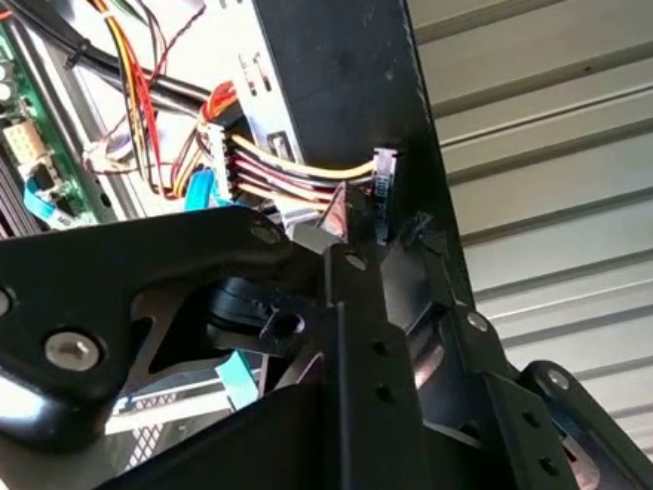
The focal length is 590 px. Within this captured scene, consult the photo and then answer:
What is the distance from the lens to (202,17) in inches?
12.31

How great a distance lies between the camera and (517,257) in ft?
1.21

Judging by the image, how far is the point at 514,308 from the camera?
383 mm

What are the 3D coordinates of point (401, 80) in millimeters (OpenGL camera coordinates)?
(19, 42, -154)

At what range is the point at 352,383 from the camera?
8.2cm

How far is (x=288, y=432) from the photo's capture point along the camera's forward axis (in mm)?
78

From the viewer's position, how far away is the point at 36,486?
0.225 feet

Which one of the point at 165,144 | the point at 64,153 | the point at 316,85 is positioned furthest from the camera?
the point at 64,153

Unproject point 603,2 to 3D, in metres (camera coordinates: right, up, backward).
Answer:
(0.144, 0.126, -0.310)

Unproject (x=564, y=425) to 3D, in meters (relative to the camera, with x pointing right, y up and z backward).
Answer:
(0.046, -0.035, -0.109)

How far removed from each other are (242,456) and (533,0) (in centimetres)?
30.8

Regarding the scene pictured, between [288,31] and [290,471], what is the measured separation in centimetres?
11.4

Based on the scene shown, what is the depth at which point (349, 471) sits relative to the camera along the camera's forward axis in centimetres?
6.7

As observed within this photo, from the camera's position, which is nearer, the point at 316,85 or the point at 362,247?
the point at 362,247

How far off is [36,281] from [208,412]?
0.521 ft

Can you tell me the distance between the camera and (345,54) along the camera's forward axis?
152mm

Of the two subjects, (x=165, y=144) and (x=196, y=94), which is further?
(x=165, y=144)

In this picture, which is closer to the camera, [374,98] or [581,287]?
[374,98]

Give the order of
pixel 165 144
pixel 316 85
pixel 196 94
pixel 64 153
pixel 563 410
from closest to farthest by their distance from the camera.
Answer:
pixel 563 410 < pixel 316 85 < pixel 196 94 < pixel 165 144 < pixel 64 153

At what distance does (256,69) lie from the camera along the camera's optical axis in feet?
0.52

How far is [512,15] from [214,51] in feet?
0.52

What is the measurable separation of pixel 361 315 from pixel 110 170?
0.27 m

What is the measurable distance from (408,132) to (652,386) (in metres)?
0.34
